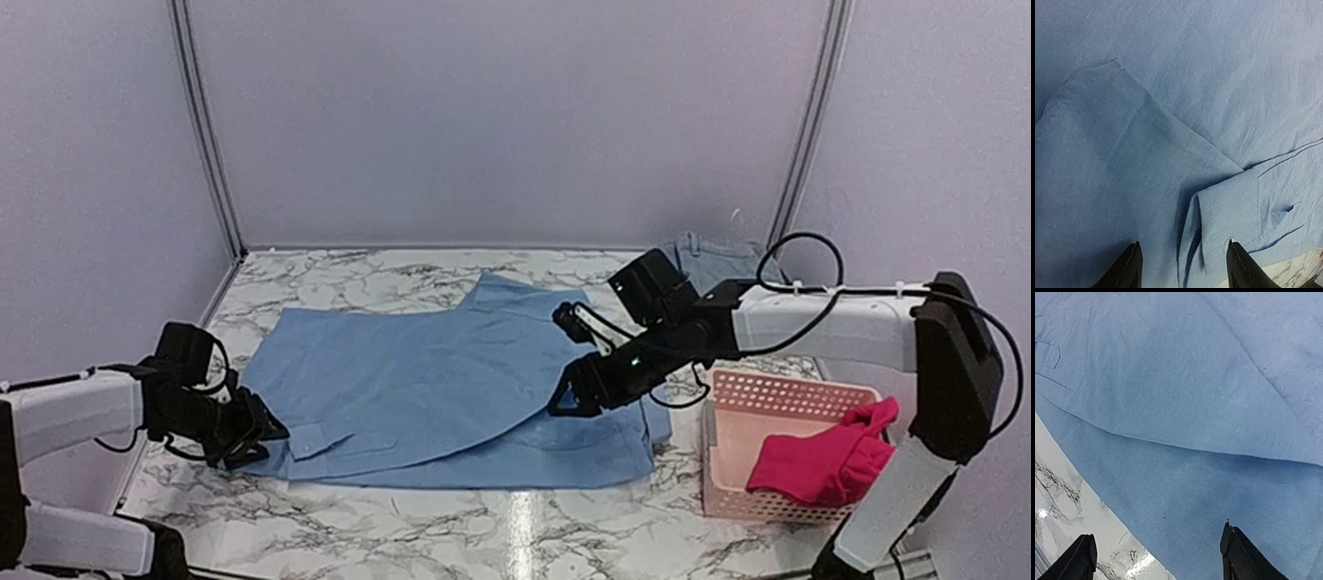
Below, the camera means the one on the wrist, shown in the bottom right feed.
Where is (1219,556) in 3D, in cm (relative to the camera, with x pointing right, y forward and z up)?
(3.5, 16.6, -9.7)

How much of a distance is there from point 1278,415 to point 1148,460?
0.369ft

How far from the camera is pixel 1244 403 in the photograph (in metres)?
0.169

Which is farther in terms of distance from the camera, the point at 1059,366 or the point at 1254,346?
the point at 1059,366

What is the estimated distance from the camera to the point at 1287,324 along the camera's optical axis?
0.158 meters

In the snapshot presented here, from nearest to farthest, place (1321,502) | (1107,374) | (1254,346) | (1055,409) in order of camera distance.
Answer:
(1321,502) < (1254,346) < (1107,374) < (1055,409)

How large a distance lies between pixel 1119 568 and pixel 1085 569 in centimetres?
14.5

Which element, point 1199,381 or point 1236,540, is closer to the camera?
point 1236,540

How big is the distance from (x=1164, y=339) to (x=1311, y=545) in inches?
8.55

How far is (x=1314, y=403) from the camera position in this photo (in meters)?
0.154

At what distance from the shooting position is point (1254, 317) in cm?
16.7

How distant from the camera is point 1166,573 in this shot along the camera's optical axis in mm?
184

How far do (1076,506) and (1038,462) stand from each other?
8.4 cm

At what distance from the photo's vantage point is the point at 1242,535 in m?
0.090

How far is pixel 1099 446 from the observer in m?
0.213

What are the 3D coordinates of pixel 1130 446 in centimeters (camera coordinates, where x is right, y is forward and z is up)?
(-4.3, 19.9, -0.9)

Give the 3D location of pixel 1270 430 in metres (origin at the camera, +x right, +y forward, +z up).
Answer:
(0.068, 0.160, 0.004)

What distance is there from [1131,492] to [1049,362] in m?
0.203

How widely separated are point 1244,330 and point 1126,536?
8.44 inches

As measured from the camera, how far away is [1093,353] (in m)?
0.222

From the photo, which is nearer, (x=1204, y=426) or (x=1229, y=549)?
(x=1229, y=549)

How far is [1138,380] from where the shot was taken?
0.655 ft

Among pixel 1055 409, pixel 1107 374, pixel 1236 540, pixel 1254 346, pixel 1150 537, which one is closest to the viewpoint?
pixel 1236 540
